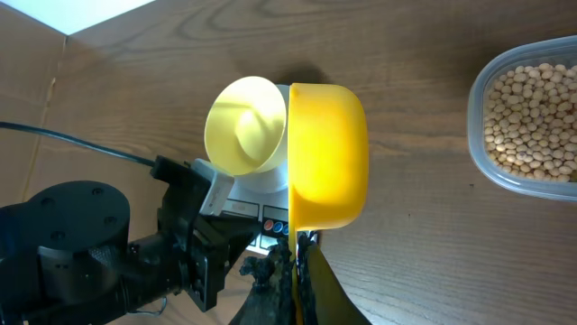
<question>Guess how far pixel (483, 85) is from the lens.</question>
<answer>Pixel (483, 85) sits about 9.3 in away.</answer>
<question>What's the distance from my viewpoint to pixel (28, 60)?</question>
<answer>Maybe 31.1 in.</answer>
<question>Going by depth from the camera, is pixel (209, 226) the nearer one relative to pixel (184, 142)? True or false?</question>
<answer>True.</answer>
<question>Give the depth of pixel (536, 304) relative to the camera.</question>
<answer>Its depth is about 9.7 in.</answer>
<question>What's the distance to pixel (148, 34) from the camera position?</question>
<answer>Around 25.2 in.</answer>
